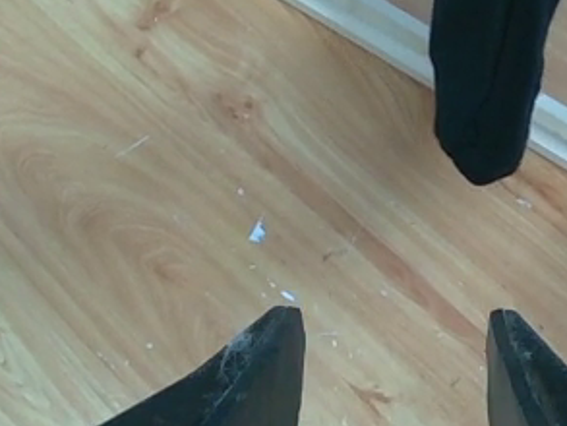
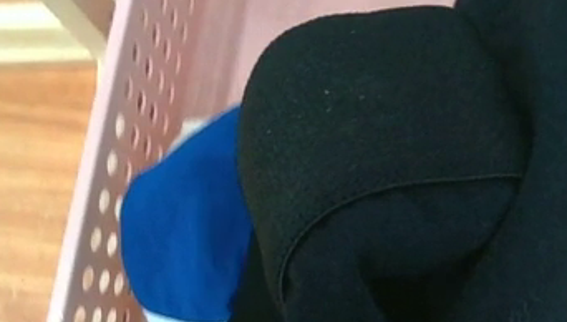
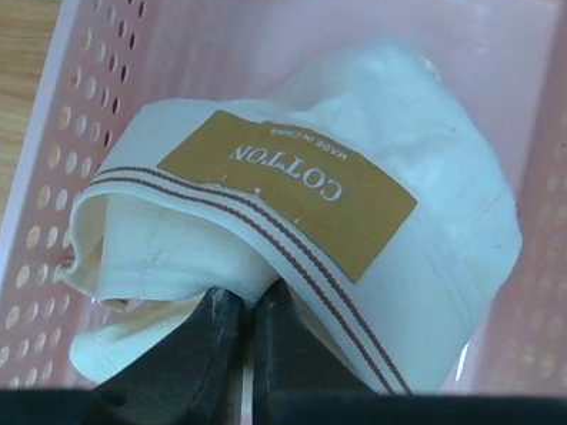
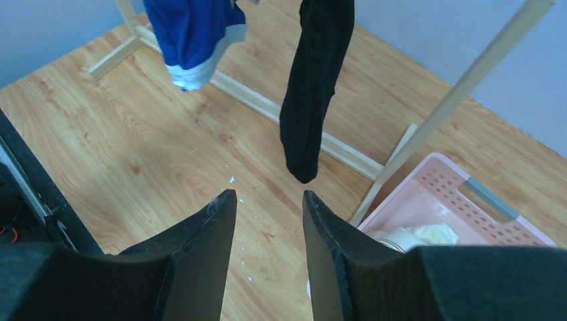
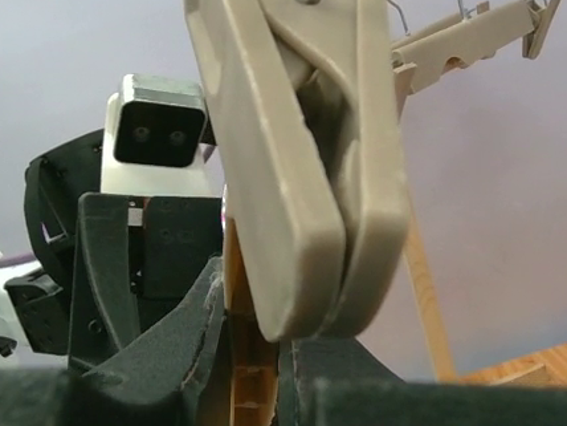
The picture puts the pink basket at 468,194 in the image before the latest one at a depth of 45.6 centimeters.
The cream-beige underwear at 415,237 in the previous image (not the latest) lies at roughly 37.8 centimeters from the camera.
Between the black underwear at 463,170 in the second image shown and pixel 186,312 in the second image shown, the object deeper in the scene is pixel 186,312 in the second image shown.
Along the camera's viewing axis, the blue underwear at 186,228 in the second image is 25.2 centimeters out.
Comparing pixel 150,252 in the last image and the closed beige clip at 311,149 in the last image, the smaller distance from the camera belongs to the closed beige clip at 311,149 in the last image.
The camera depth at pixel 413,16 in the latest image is 73.6 centimeters.
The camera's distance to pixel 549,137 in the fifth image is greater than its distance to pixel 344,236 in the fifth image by 71.3 centimeters.
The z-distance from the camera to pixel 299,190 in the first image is 50.0 centimeters.
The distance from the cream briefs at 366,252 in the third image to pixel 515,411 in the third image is 10.1 centimeters.
